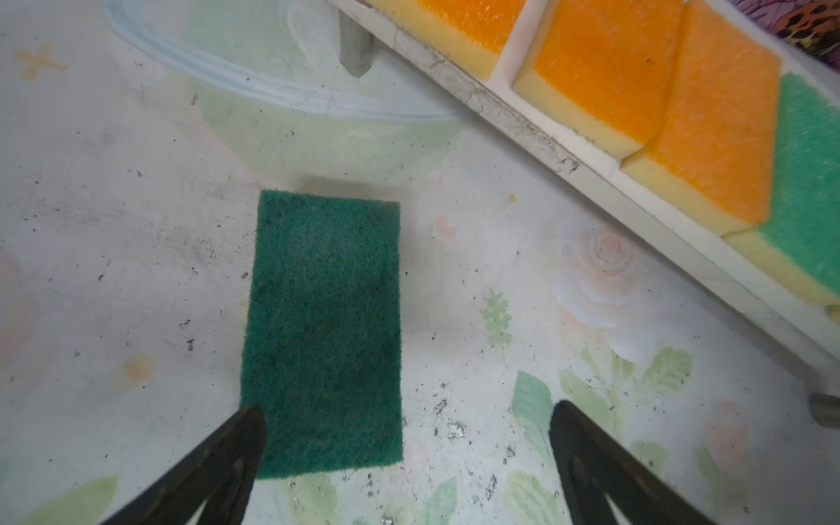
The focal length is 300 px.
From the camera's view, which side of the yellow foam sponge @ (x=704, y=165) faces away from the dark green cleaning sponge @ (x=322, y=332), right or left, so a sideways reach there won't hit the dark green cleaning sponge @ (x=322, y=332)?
right

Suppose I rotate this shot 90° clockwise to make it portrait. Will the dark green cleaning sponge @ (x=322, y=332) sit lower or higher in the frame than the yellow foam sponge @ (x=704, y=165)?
higher

